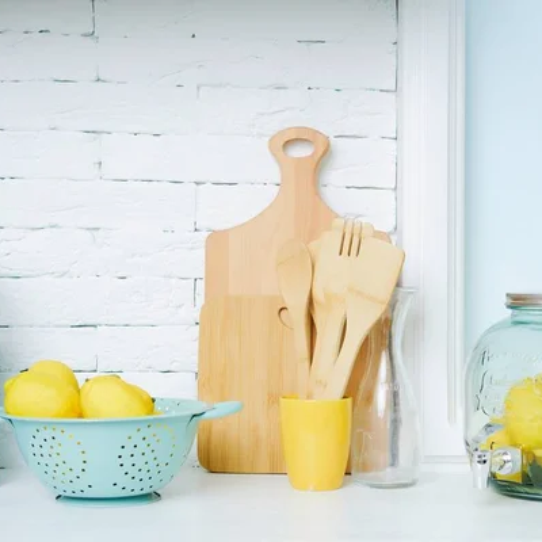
Report the depth value at the glass carafe. Give it in m. Format: JSON

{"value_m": 1.81}

The perforated colander bowl is how far from the camera? Give it in m. Format: JSON

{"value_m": 1.64}

Is the distance from the camera to the spot at column 26, row 427 greater than the distance to the spot at column 413, row 79? Format: JSON

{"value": false}

What is the distance between the glass carafe at pixel column 388, row 404 and the perforated colander bowl at pixel column 109, row 450, measured point to point? Give it in m. Format: JSON

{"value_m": 0.37}

